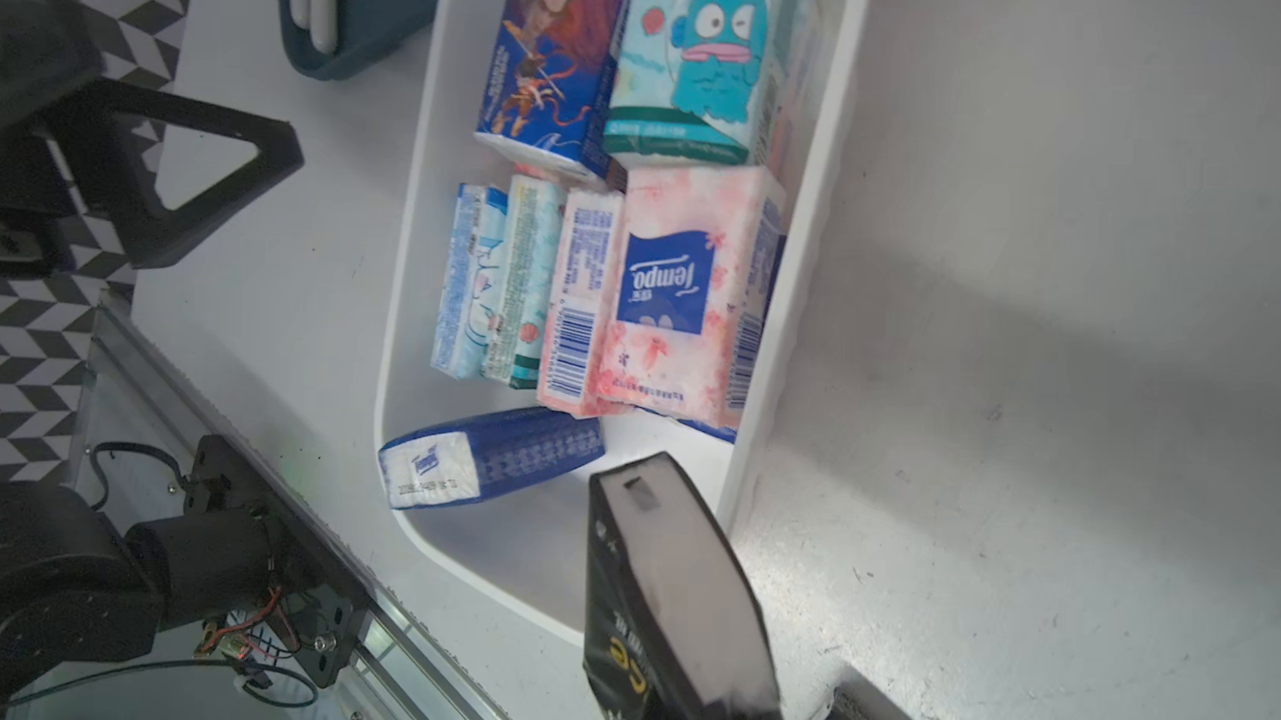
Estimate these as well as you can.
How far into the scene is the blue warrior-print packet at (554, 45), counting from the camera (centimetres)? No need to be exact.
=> The depth is 18 centimetres.
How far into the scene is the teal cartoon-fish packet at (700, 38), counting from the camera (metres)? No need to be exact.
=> I'd estimate 0.15 metres.
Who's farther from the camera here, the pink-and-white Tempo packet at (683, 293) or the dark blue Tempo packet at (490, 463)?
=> The dark blue Tempo packet sits farther back.
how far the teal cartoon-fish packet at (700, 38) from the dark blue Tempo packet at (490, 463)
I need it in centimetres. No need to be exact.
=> It comes to 15 centimetres.
